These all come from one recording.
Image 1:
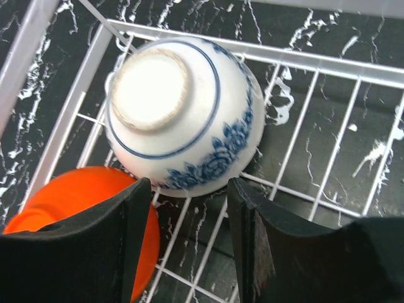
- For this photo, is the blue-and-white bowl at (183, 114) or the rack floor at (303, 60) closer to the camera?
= blue-and-white bowl
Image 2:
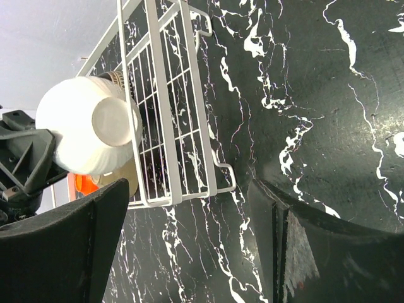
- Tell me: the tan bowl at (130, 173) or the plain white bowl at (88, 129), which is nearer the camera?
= plain white bowl
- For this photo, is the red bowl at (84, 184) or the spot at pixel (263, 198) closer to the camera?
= spot at pixel (263, 198)
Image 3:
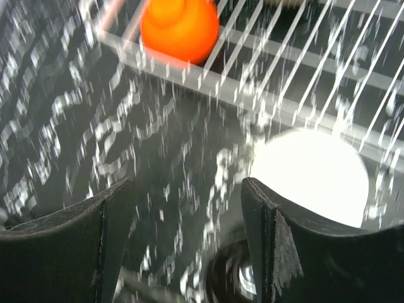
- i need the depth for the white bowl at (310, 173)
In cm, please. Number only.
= 26.8
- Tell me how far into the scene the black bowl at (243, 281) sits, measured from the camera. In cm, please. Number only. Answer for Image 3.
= 32.2
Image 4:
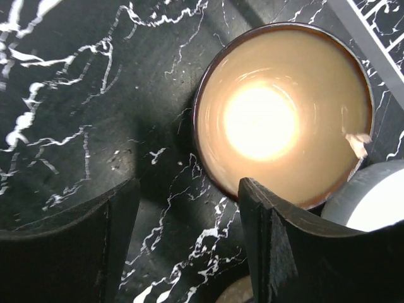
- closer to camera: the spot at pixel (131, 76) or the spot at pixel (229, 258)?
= spot at pixel (131, 76)
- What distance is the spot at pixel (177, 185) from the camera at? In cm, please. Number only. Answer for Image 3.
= 36.8
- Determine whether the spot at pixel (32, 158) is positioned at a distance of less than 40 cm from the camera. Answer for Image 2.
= yes
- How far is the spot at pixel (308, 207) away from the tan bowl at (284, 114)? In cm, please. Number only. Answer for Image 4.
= 7.3
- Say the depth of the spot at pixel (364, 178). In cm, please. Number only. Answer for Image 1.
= 18.8
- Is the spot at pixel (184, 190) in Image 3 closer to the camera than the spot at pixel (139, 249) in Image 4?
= no
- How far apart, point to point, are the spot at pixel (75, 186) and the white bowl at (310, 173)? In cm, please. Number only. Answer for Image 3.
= 36.3
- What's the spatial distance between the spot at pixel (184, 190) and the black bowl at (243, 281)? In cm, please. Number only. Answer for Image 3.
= 14.3
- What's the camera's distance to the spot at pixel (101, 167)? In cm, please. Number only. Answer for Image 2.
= 27.4
